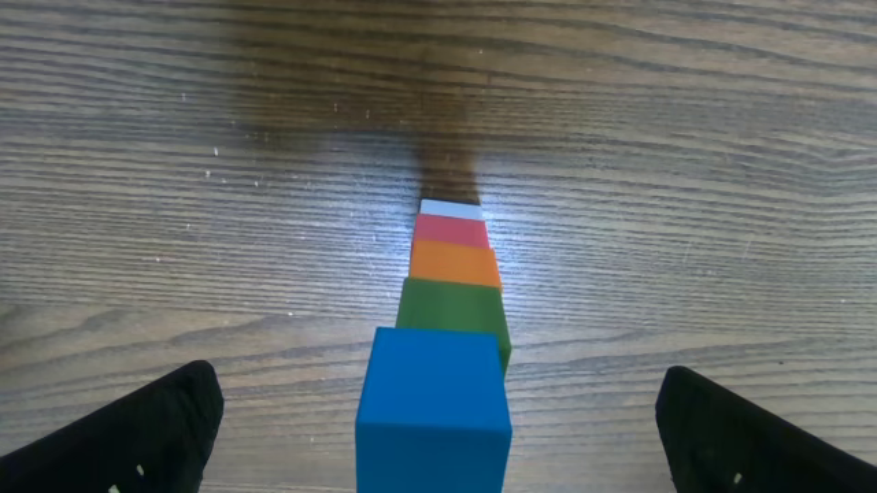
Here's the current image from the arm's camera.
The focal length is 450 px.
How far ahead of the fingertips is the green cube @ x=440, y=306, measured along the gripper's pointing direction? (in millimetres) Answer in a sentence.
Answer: Counting only the direction the gripper points, the green cube @ x=440, y=306 is ahead of the jaw tips by 29 millimetres.
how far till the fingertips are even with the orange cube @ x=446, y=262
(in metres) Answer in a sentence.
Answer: In the pointing direction, the distance still to close between the jaws and the orange cube @ x=446, y=262 is 0.052 metres.
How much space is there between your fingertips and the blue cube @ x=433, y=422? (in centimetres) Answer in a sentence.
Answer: The blue cube @ x=433, y=422 is located 1.4 centimetres from the end effector's fingertips.
